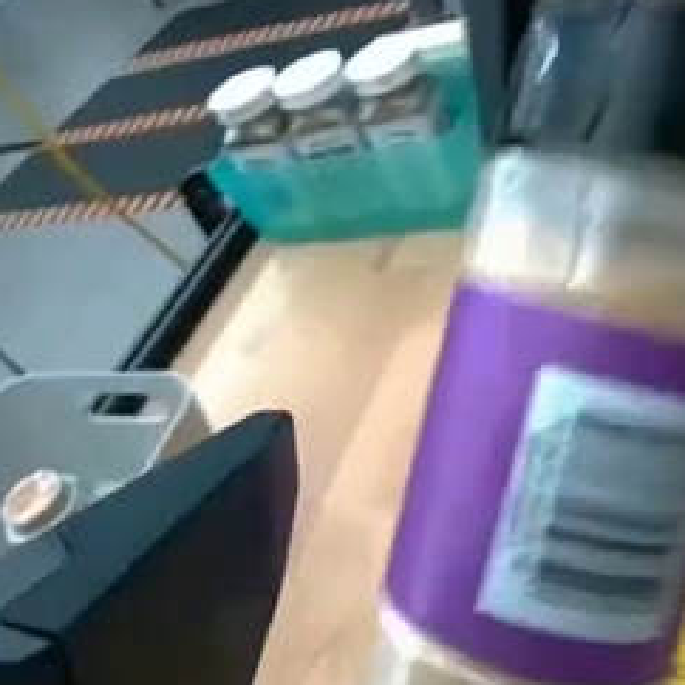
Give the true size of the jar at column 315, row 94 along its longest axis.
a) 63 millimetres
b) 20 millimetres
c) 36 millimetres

a)

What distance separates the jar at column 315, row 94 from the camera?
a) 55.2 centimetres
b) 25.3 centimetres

a)

